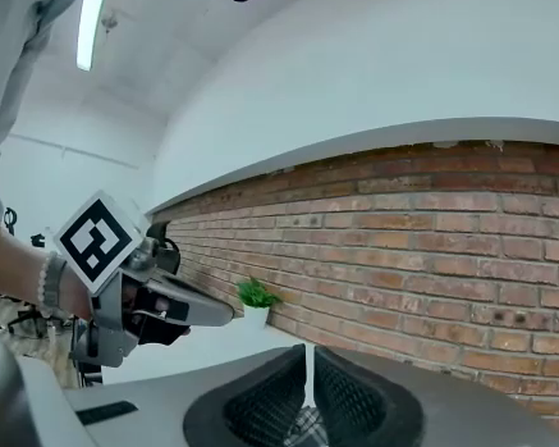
Q1. From the camera, how far is point (207, 255) in mm? Number only.
A1. 1371

Q2. nearer the camera? point (431, 361) or point (466, 151)
A2. point (431, 361)

Q3. Depth reading at point (310, 117) in mm? Number only.
A3. 682

